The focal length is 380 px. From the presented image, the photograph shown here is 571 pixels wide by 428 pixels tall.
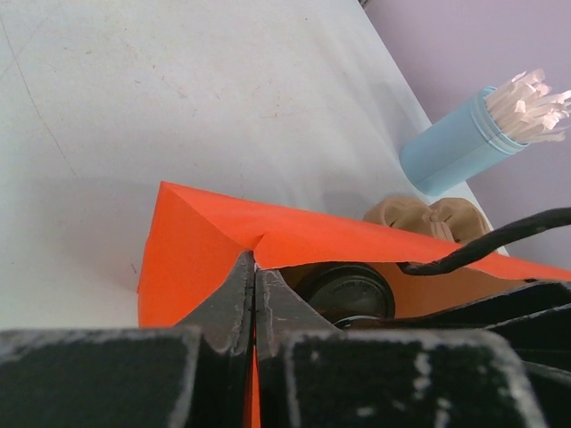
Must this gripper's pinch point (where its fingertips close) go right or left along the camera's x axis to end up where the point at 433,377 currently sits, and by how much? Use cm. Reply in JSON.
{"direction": "right", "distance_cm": 2.4}

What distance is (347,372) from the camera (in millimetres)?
32

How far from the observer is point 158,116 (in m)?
0.45

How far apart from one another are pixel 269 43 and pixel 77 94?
1.073 feet

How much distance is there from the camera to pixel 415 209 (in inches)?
20.09

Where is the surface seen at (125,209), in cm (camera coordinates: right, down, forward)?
(-16.4, -0.4, 38.0)

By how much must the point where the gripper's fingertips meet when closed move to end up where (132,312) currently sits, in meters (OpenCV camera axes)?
(-0.130, 0.073, 0.195)

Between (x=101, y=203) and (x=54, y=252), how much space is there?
0.07 m

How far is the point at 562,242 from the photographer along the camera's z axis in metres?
0.71

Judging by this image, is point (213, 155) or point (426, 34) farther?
point (426, 34)

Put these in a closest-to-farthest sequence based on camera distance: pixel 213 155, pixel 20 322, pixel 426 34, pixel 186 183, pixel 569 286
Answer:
1. pixel 569 286
2. pixel 20 322
3. pixel 186 183
4. pixel 213 155
5. pixel 426 34

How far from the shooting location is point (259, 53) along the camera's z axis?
591 millimetres

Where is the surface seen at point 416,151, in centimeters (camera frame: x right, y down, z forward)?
(21.2, -10.3, 64.2)

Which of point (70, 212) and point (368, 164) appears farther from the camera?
point (368, 164)

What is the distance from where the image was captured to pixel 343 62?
0.70 meters

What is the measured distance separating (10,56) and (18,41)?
0.02 meters

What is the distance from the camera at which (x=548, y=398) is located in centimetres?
9.0

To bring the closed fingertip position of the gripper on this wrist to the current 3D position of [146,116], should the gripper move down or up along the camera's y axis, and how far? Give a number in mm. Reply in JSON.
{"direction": "up", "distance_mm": 133}

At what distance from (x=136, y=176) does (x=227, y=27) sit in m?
0.31

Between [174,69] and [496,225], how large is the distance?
2.210 ft

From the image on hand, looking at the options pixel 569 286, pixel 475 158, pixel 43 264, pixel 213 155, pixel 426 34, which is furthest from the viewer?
pixel 426 34

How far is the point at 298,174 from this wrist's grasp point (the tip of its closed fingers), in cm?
38.7

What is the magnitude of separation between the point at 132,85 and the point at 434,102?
2.076ft

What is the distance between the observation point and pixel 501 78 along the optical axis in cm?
72.5

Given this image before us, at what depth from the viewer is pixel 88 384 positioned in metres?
0.03

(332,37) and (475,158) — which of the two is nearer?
(475,158)

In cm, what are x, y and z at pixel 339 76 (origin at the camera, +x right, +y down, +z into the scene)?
(9.3, -24.1, 67.7)
